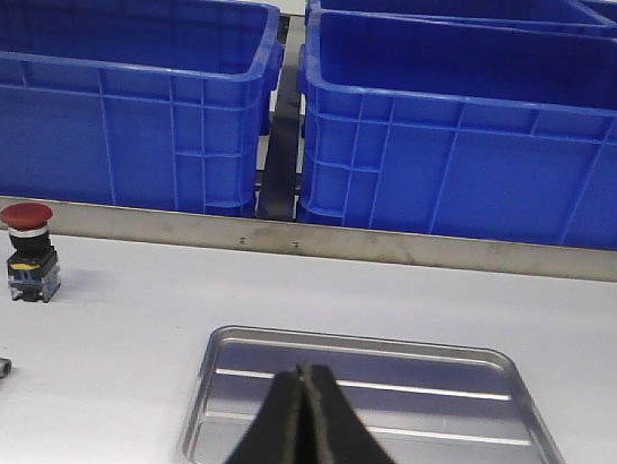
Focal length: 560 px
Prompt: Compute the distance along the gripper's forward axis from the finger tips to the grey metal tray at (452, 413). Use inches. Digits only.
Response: 9.0

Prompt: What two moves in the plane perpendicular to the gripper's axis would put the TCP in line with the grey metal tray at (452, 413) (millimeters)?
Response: right by 106; down by 166

